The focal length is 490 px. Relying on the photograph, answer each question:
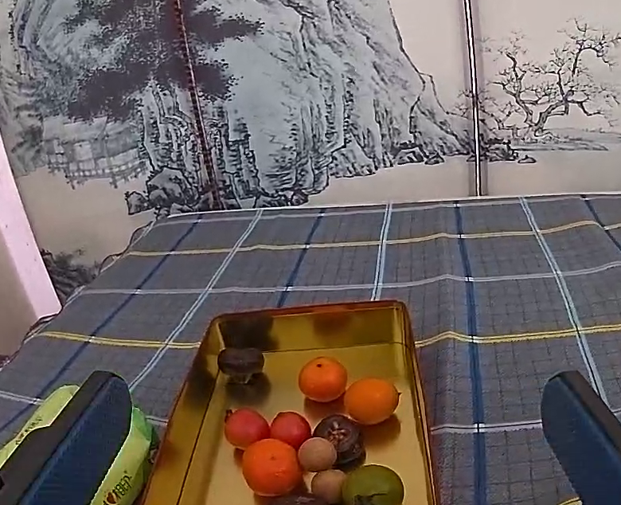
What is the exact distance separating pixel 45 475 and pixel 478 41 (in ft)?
2.783

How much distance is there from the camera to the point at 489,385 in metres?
0.376

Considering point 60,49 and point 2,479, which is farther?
point 60,49

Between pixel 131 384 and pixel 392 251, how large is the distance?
352mm

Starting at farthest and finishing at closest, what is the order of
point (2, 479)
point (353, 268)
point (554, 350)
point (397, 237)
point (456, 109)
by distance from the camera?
point (456, 109)
point (397, 237)
point (353, 268)
point (554, 350)
point (2, 479)

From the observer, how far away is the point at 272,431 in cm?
33.9

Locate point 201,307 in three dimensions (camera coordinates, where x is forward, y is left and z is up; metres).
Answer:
(0.558, 0.126, -0.065)

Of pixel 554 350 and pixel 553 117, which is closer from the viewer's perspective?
pixel 554 350

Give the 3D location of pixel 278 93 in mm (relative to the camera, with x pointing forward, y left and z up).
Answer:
(827, 58, 277)

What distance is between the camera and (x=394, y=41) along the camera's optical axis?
763 mm

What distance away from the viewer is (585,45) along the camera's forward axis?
27.27 inches

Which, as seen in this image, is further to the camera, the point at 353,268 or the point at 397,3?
the point at 397,3

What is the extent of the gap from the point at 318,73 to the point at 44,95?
56.7 centimetres

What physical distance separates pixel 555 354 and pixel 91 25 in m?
0.909

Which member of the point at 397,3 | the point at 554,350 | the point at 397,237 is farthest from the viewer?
the point at 397,3

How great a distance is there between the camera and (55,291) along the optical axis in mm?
1106

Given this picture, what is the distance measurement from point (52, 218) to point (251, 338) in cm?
78.2

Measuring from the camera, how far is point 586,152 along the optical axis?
77.6 cm

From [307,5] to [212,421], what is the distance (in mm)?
665

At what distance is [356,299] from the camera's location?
0.529 meters

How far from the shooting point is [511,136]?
805 mm

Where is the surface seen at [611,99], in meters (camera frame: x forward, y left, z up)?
(0.720, -0.533, 0.269)

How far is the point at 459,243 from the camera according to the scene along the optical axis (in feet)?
1.995
